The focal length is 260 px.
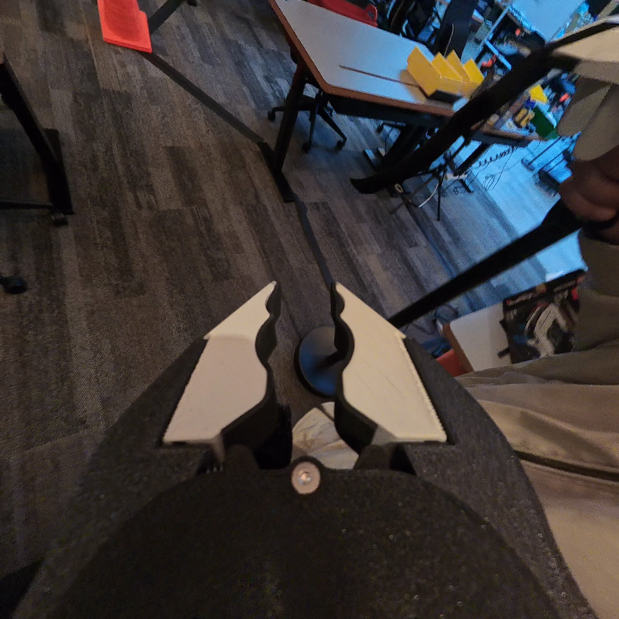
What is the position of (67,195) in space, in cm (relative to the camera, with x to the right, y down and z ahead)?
(-117.1, -55.2, 125.8)

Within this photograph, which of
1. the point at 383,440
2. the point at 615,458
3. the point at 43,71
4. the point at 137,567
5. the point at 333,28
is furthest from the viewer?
the point at 43,71

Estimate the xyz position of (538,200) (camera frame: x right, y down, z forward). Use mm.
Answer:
(3123, -1492, 3541)

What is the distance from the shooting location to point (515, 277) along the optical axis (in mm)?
2424

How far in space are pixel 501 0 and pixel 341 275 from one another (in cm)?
633.4

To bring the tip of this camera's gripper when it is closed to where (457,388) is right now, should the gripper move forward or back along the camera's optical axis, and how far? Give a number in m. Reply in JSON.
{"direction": "back", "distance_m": 0.078}

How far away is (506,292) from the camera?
89.32 inches

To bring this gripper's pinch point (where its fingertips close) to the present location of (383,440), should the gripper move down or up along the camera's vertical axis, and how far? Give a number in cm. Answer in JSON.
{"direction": "down", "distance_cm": 4.7}

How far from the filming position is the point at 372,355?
3.41 inches

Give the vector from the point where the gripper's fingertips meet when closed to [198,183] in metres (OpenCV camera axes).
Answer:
(-0.687, -0.762, 1.453)

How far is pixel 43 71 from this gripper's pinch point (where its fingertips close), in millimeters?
2536

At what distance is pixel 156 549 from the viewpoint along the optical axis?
43 mm

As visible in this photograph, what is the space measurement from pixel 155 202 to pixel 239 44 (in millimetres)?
2182

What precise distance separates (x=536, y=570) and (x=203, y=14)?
389.4cm

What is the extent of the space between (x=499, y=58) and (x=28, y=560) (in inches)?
127.03

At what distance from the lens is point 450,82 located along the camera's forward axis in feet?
4.597

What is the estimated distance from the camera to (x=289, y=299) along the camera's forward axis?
149.4cm

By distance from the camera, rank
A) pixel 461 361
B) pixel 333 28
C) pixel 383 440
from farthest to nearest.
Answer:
pixel 333 28 > pixel 461 361 > pixel 383 440

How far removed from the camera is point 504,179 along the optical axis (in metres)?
3.394

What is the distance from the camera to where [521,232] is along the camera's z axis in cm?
288.6

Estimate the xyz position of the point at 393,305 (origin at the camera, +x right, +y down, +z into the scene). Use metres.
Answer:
(0.564, -0.029, 1.750)

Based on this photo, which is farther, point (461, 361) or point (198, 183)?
point (198, 183)

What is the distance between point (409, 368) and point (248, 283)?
55.92 inches

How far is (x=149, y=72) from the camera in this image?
6.117ft

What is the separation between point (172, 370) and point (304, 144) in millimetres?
2403

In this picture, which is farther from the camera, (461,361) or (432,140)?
(461,361)

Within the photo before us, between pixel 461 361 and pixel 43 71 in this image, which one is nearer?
pixel 461 361
